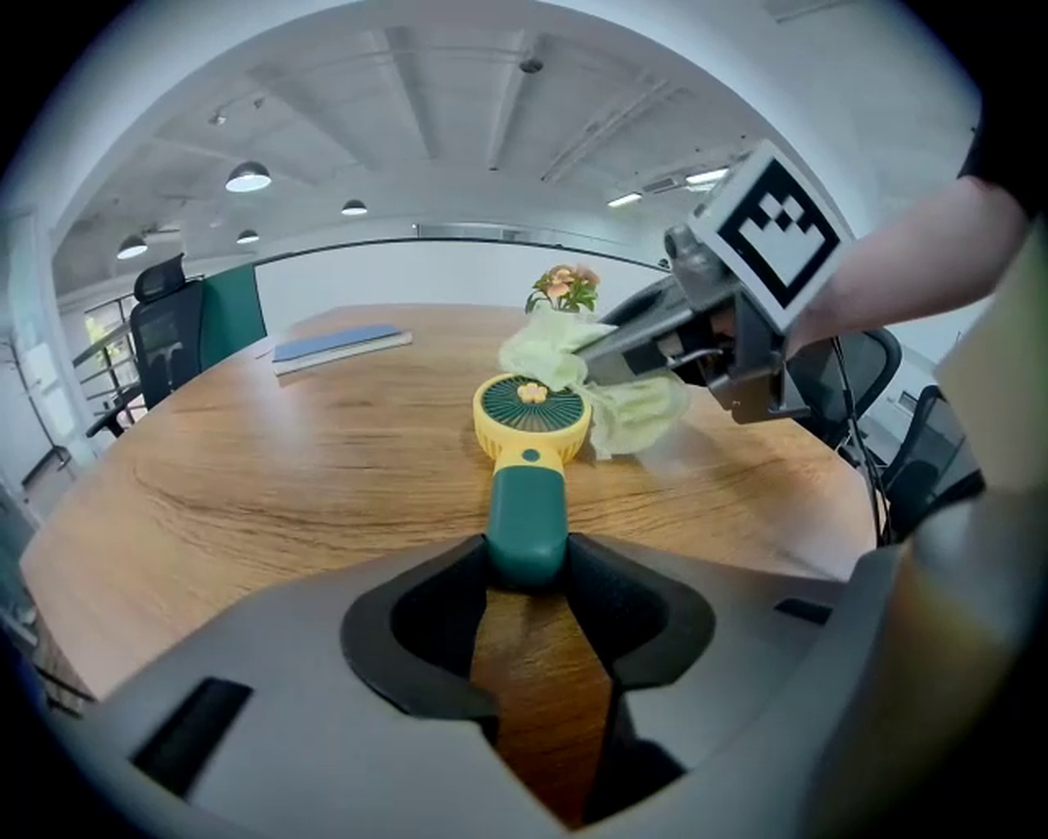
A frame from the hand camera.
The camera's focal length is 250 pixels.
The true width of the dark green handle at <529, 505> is 3.3 centimeters.
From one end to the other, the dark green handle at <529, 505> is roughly 5.3 centimeters.
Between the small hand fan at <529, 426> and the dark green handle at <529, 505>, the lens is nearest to the dark green handle.
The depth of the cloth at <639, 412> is 16.7 centimeters.
